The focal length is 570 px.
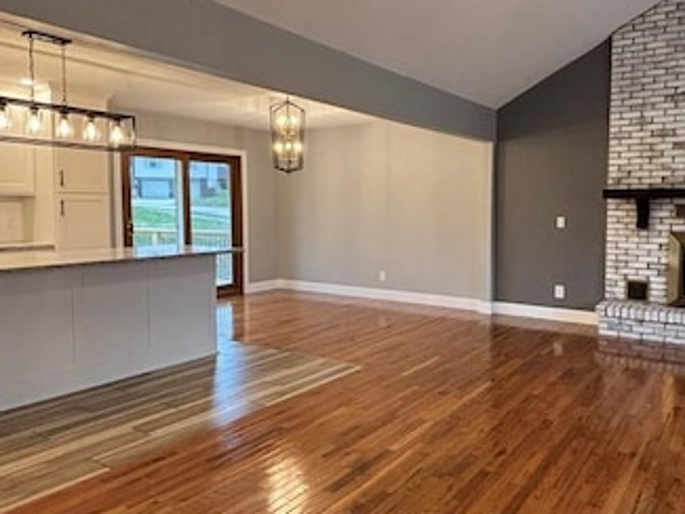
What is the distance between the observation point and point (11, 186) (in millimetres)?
5858

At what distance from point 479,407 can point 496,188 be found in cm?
359

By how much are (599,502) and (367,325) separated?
13.0 feet

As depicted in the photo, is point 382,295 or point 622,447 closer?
point 622,447

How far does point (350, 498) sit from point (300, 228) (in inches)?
256

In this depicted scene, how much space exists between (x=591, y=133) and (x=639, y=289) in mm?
1763

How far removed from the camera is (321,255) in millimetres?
8740

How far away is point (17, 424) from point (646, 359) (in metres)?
4.74

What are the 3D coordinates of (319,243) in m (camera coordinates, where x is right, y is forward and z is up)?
(-0.29, 8.75, 0.22)

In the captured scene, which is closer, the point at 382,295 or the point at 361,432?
the point at 361,432

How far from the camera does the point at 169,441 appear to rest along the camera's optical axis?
340 cm

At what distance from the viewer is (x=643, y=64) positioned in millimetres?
5511

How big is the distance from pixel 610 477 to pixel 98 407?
3.16 metres

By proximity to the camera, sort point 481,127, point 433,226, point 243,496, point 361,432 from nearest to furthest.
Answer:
point 243,496, point 361,432, point 481,127, point 433,226

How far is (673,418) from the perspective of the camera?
345 centimetres

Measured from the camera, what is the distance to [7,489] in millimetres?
2914

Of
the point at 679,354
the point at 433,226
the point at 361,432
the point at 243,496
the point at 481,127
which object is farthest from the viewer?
the point at 433,226

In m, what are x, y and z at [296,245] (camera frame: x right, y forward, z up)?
(-0.66, 9.05, 0.19)

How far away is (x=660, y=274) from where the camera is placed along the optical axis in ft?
18.1

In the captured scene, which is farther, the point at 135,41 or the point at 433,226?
the point at 433,226

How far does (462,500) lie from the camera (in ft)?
8.57

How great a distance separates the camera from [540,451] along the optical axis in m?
3.06

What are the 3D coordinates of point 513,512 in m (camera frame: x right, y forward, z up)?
(0.77, 2.49, -1.13)
